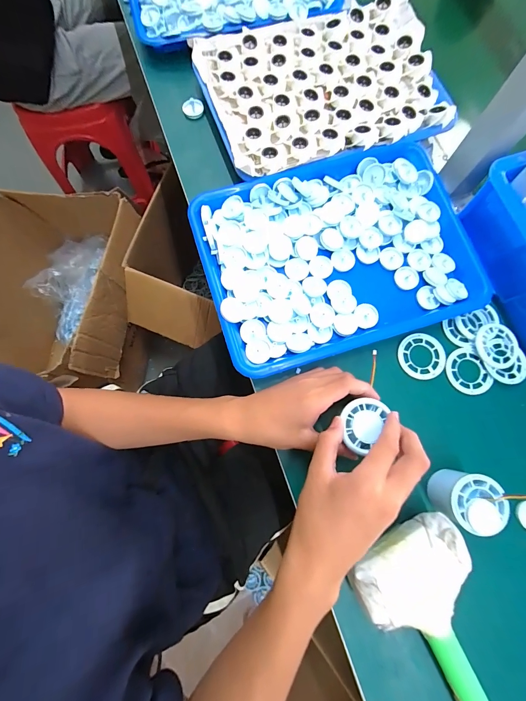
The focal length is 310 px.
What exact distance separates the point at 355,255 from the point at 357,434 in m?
0.233

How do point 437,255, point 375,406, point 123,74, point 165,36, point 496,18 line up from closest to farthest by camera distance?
point 375,406 → point 437,255 → point 165,36 → point 123,74 → point 496,18

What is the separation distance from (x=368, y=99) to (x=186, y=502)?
63.1cm

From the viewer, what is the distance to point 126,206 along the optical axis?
826mm

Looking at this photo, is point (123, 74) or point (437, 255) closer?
point (437, 255)

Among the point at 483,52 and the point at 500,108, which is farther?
the point at 483,52

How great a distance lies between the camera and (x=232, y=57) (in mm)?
444

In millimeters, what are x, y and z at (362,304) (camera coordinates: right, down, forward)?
(127, -59, 390)

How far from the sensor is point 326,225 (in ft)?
1.317

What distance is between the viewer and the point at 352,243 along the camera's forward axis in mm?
403

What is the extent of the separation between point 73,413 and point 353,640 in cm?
38.9

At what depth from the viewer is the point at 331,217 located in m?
0.402

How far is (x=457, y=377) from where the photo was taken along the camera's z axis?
37.7 centimetres

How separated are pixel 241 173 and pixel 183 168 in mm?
113

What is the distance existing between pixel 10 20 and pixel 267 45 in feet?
2.085

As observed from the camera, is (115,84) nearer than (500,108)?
No

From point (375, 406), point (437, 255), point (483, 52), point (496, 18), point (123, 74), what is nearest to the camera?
point (375, 406)

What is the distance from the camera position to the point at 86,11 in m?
0.889

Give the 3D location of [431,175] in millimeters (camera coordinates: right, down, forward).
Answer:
(222, -231, 403)

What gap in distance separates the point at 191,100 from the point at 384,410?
521mm

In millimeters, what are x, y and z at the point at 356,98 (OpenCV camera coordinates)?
(132, -355, 430)

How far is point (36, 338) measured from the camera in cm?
113.6

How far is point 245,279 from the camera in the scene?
1.264 feet
